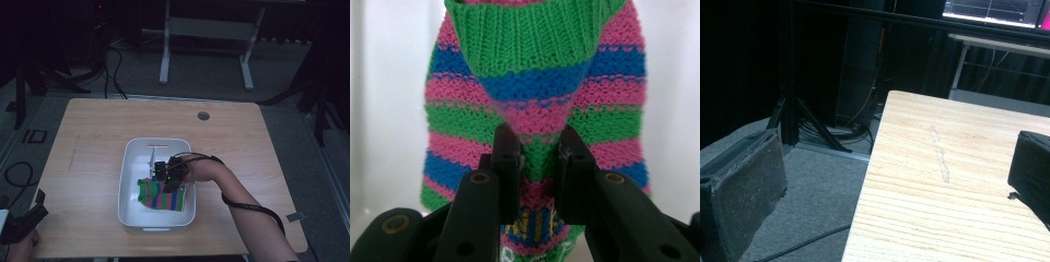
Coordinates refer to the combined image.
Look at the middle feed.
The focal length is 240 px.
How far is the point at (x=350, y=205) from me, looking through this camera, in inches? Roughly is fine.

Approximately 6 inches.

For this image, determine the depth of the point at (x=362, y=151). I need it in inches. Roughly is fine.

Approximately 6 inches.

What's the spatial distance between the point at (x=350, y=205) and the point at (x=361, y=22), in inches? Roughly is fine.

Approximately 4 inches.

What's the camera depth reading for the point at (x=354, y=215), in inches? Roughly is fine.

Approximately 6 inches.

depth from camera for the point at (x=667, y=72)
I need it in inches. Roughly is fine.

Approximately 5 inches.

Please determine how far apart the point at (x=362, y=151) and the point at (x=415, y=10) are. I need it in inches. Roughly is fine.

Approximately 4 inches.

